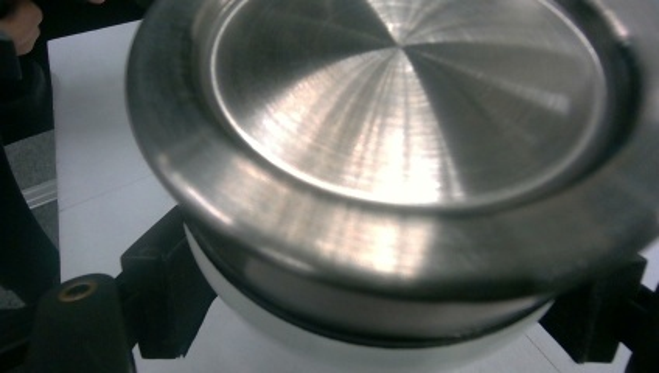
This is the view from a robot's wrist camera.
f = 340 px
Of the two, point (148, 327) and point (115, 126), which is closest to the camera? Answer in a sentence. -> Between point (148, 327) and point (115, 126), the lens is nearest to point (148, 327).
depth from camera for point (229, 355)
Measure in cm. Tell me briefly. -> The photo places point (229, 355) at a depth of 16.1 centimetres.
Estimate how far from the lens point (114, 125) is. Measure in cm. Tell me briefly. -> Point (114, 125) sits 26.9 centimetres from the camera.
